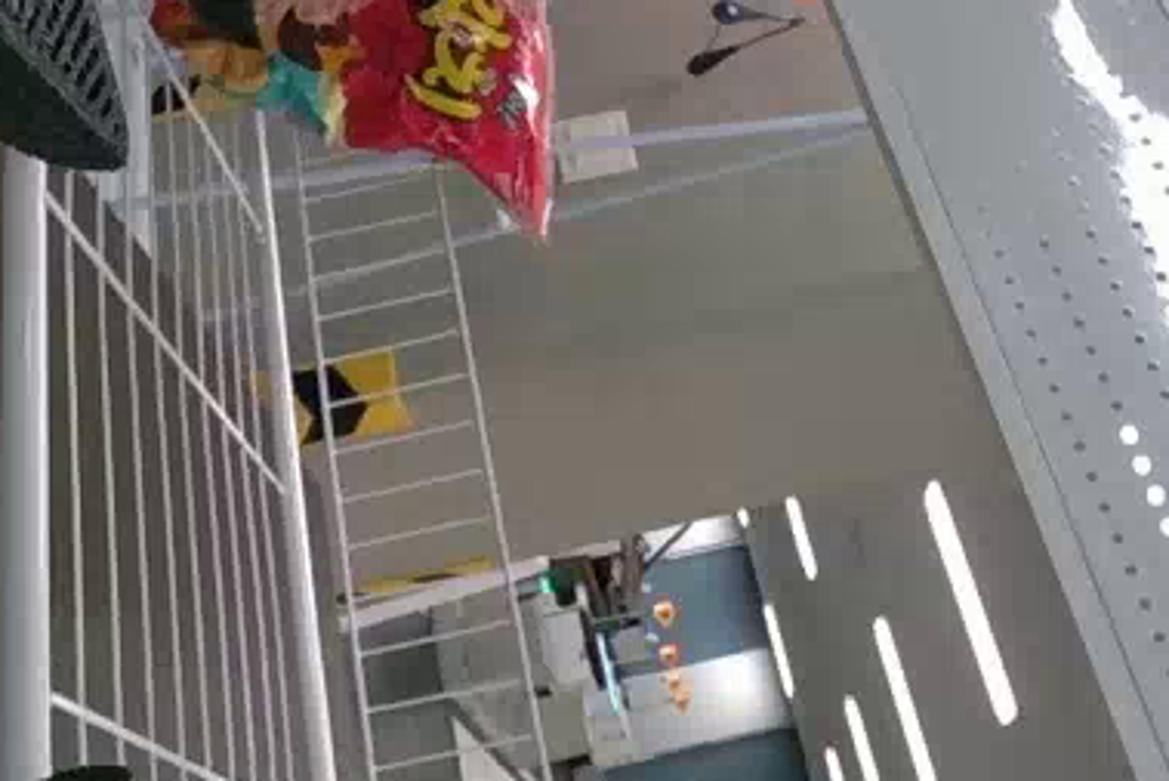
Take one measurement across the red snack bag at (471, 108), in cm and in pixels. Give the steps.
Actual size: about 10.9 cm
Edges: (343, 108), (550, 108)
Size in pixels = 550 - 343 = 207 px
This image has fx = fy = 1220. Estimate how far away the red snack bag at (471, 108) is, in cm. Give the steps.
Distance = focal length * actual size / size in pixels = 1220 * 10.9 / 207 = 64.2 cm
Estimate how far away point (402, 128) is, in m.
0.626
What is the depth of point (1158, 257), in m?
0.618
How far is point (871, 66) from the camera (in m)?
0.679
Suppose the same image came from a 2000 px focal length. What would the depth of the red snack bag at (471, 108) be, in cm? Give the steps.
Distance = focal length * actual size / size in pixels = 2000 * 10.9 / 207 = 105.3 cm
